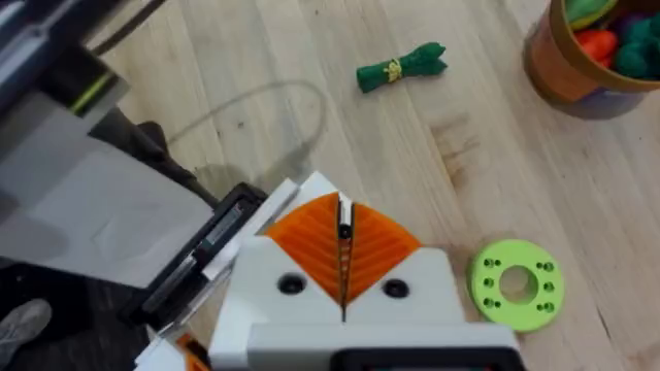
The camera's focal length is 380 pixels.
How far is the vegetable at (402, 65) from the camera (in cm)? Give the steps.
Real size ≈ 9.4 cm
Endpoints: (356, 77), (440, 57)
Size in pixels = √((440 - 356)² + (77 - 57)²) = 86 px
Distance from the camera = focal length · real size / size in pixels = 380 · 9.4 / 86 = 41.5 cm
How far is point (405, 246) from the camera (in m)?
0.154
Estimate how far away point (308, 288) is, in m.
0.129
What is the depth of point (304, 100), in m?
0.433
